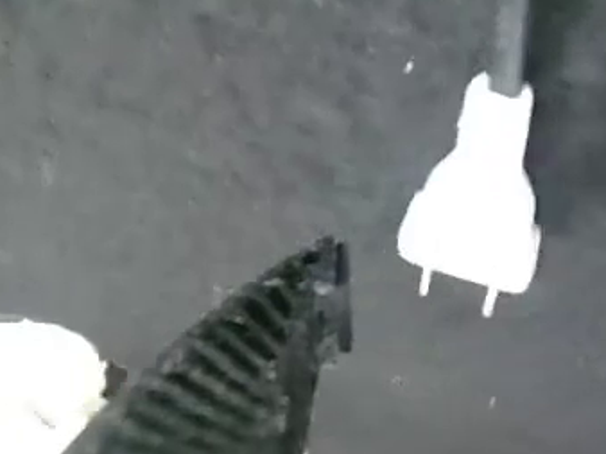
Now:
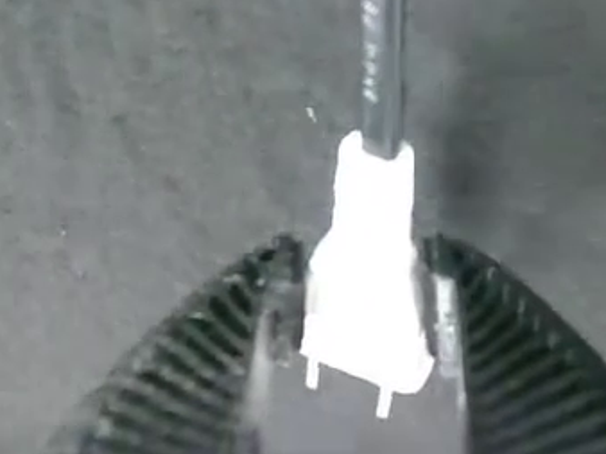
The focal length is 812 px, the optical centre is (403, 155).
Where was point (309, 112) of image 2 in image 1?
[408, 66]
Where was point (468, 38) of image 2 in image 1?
out of view
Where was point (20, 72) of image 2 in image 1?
out of view
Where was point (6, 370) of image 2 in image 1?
out of view
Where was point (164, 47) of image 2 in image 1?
out of view
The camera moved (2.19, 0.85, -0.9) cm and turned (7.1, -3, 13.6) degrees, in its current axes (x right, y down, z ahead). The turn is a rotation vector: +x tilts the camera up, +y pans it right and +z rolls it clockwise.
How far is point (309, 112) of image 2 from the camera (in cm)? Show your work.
In image 1: (408, 66)
Lens distortion: small
Corrected for the turn = (408, 66) rotated by (-7.1, 3, -13.6) degrees = (441, 162)
Disparity in x = 441 - 309 = 132 px
Pixels from centre = 441 - 403 = 38 px
Depth = (focal length · move right - pixels from centre · move ahead) / disparity = (812 · 2.19 - 38 · (-0.9)) / 132 = (1778.28 - (-34.2)) / 132 = 1812.48 / 132 = 13.7 cm
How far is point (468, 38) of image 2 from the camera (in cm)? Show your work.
In image 1: out of view, so can't triangulate
Depth by eye ≈ 12.5 cm
